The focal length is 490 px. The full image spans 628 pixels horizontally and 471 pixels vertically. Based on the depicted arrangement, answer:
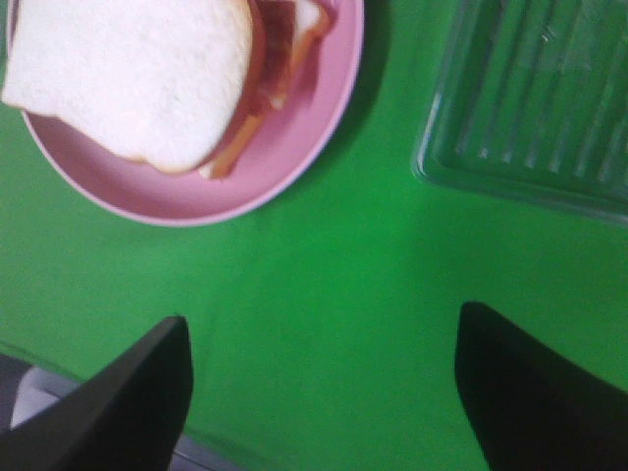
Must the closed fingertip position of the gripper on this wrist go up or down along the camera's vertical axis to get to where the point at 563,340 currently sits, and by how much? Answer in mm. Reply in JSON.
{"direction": "down", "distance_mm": 31}

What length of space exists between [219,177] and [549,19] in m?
0.185

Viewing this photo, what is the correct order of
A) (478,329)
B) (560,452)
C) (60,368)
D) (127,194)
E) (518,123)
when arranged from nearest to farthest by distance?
(560,452) → (478,329) → (518,123) → (127,194) → (60,368)

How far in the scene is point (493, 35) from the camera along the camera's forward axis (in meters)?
0.242

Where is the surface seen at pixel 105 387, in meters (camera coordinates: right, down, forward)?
(-0.035, 0.029, 0.084)

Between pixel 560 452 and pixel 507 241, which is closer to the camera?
pixel 560 452

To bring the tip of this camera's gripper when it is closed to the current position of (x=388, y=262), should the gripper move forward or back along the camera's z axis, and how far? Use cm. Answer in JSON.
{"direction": "forward", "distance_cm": 15.2}

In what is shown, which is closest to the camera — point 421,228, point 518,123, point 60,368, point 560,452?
point 560,452

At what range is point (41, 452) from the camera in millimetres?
65

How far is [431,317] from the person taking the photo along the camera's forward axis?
0.884ft

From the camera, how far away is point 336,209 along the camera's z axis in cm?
27.7

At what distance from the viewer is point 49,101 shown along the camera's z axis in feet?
0.870

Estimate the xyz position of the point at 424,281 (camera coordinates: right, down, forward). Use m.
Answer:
(0.060, 0.035, 0.268)

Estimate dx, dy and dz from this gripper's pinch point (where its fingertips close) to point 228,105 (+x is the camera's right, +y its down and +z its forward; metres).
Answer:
(-0.042, -0.086, 0.119)

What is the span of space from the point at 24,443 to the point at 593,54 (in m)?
0.258

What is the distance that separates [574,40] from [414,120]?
0.080 m

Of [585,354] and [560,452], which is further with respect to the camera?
[585,354]

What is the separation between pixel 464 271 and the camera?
0.261m

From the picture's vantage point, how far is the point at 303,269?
0.943 ft

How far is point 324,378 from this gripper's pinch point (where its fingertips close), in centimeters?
18.4

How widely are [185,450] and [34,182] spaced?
20.8cm

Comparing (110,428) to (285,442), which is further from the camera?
(285,442)

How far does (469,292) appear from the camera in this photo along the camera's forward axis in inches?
10.32

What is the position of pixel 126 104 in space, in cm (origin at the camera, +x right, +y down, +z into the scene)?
(-9.6, -5.8, 25.3)

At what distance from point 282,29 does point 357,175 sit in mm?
85

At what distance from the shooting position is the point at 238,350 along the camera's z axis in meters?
0.306

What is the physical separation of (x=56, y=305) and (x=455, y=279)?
0.269m
